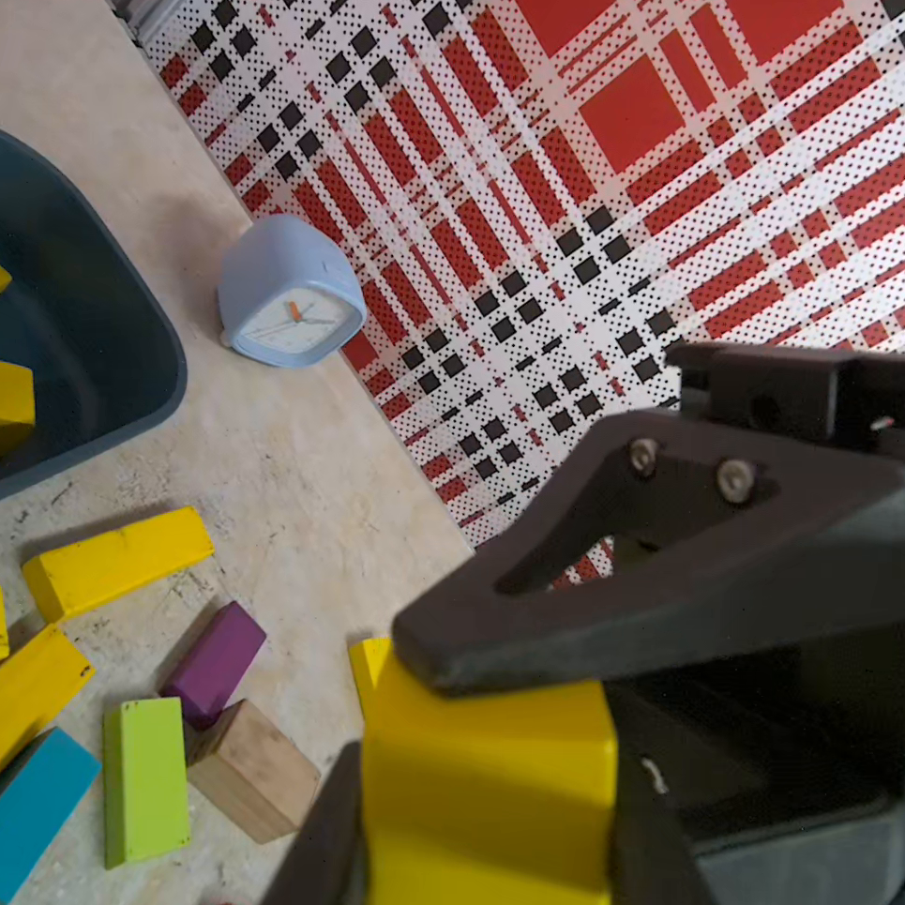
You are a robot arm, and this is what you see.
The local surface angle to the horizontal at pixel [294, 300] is 89 deg.
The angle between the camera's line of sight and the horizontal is 25 deg.
